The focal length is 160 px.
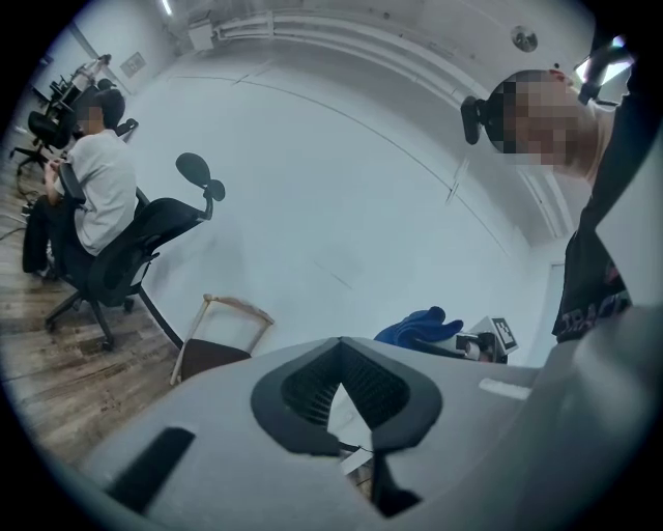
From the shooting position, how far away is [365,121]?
3.314ft

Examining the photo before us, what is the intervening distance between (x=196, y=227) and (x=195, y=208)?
500 millimetres

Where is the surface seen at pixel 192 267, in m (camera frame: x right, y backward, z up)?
(-0.928, -0.816, -0.017)

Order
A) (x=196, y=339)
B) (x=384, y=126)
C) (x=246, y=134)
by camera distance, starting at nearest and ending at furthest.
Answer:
1. (x=196, y=339)
2. (x=246, y=134)
3. (x=384, y=126)

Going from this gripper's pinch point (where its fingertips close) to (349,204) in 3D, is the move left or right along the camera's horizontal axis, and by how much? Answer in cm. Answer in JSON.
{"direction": "right", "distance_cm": 8.8}

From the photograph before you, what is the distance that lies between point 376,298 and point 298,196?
2.554 feet

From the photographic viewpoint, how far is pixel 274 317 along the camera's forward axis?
0.840m

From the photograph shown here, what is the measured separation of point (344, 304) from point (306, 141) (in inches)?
45.30

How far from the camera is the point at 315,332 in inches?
33.55

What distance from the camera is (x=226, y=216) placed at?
0.863 meters

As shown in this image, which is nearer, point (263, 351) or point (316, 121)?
point (263, 351)

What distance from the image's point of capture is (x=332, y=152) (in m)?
0.958

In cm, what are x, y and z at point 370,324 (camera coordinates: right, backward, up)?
(21.4, -88.3, -35.5)

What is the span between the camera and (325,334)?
0.856 meters

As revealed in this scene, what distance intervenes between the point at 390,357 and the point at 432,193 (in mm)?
1295

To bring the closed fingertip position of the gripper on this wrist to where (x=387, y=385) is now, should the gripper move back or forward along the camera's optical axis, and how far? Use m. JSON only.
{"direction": "back", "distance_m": 0.046}

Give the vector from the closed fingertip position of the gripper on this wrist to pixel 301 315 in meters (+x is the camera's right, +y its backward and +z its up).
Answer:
(-0.191, -0.744, -0.239)

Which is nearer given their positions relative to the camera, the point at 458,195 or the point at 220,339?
the point at 220,339

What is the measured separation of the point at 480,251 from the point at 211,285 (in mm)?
1974

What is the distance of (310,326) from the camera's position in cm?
85.3

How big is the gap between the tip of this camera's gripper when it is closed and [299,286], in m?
0.787

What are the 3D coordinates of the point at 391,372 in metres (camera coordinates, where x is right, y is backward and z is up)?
(0.027, -0.063, -0.052)

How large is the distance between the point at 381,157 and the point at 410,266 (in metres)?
0.808

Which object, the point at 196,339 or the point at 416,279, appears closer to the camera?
the point at 196,339

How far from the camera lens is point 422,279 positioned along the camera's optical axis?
3.064 ft

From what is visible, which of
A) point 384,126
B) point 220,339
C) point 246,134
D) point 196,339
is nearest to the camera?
point 196,339

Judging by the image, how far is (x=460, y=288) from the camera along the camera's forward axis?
0.958 m
